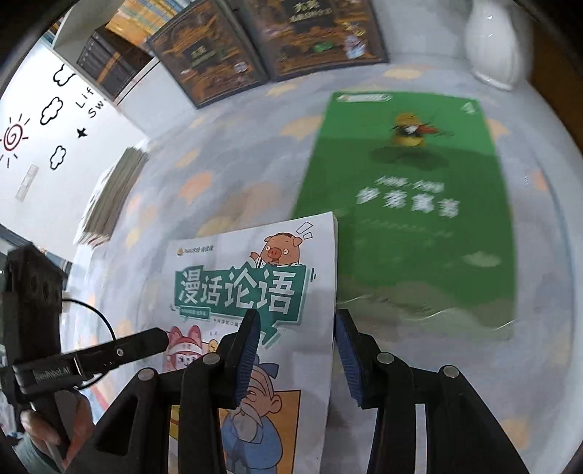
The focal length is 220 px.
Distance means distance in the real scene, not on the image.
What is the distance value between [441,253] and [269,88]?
355mm

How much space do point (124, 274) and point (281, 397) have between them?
0.280m

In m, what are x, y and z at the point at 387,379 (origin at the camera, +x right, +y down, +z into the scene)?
(0.032, 0.042, 0.063)

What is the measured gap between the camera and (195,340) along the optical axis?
6.12 inches

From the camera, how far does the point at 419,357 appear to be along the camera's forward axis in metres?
0.101

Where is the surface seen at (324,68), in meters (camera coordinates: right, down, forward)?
(0.049, -0.288, 0.253)

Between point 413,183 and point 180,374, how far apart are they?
0.167 meters

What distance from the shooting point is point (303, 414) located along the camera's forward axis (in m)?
0.112

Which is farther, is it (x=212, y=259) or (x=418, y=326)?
(x=212, y=259)

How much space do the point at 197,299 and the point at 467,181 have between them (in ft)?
0.740

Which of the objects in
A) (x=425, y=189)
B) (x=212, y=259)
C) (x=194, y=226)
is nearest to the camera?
(x=425, y=189)

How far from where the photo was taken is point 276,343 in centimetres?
13.4

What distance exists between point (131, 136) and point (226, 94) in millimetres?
465

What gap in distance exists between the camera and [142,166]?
391mm

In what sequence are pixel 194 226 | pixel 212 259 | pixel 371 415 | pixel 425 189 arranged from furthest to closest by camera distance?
pixel 194 226 > pixel 212 259 > pixel 425 189 > pixel 371 415

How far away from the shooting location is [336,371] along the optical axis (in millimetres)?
116

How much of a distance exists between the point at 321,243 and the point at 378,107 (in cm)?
15.0

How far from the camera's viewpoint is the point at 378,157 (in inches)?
5.90

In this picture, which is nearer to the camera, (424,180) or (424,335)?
(424,335)

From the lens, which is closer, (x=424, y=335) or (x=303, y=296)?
(x=424, y=335)

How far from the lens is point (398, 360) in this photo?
2.78 inches

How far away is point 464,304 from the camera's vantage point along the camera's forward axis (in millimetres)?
98

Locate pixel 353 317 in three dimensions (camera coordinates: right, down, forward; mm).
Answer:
(36, 35, 123)
